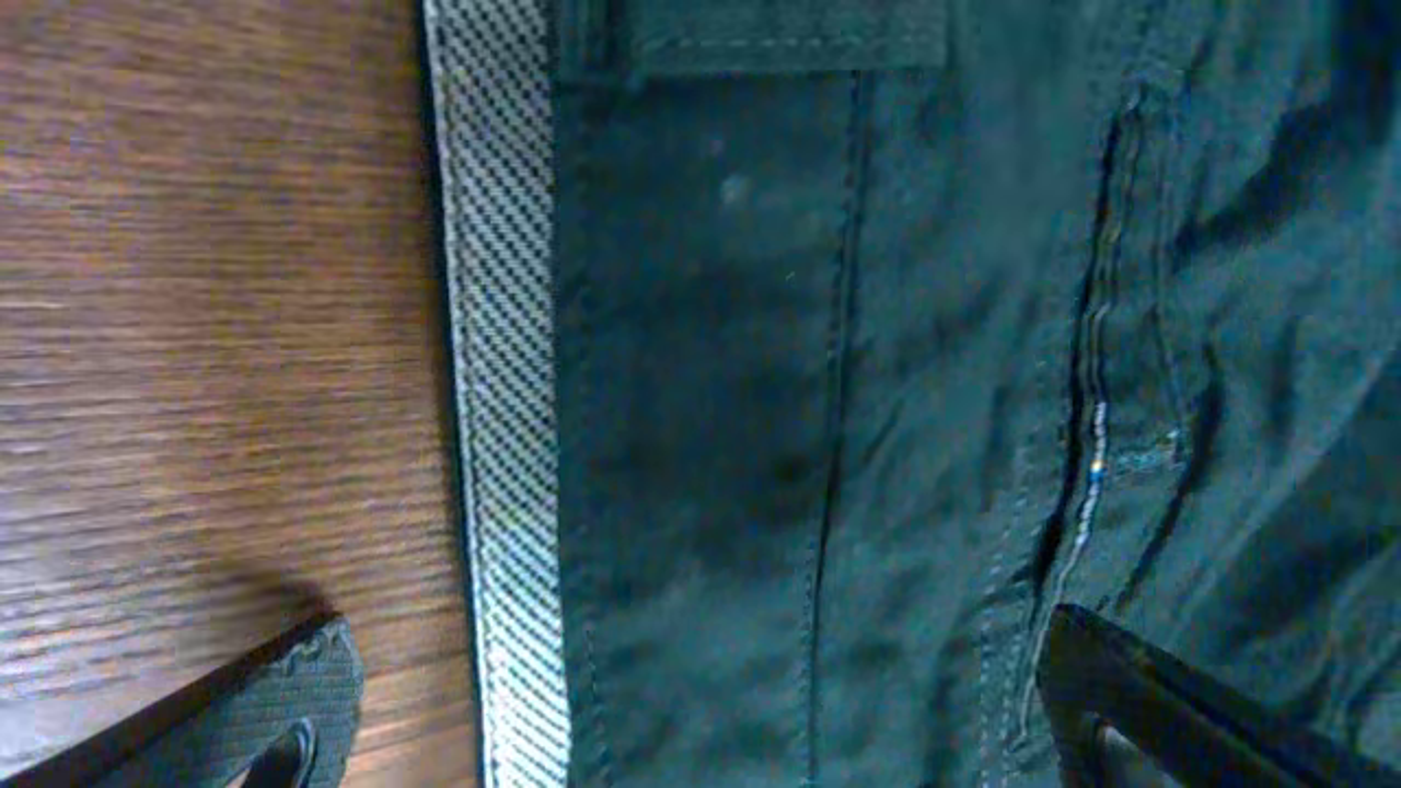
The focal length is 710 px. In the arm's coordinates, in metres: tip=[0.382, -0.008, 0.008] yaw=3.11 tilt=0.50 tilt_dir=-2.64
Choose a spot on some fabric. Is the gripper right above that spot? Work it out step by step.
Fabric: at (979, 281)
Where the gripper would land: (637, 575)
Error right in the picture ≈ 0.075 m
Error up in the picture ≈ 0.046 m
Picture right, in the arm's axes = (cos(yaw), sin(yaw)) = (cos(3.11), sin(3.11)) = (-1.000, 0.032)
Picture up, in the arm's axes = (-sin(yaw), cos(yaw)) = (-0.032, -1.000)
Move = error right · picture right + error up · picture up = 0.075 · (-1.000, 0.032) + 0.046 · (-0.032, -1.000) = (-0.076, -0.044) m
Target = tip + move = (0.382, -0.008) + (-0.076, -0.044) = (0.306, -0.052) m
Distance to move = √((-0.076)² + (-0.044)²) = 0.088 m
Lined up (within 0.02 m)? 0.088 ≥ 0.02, so no
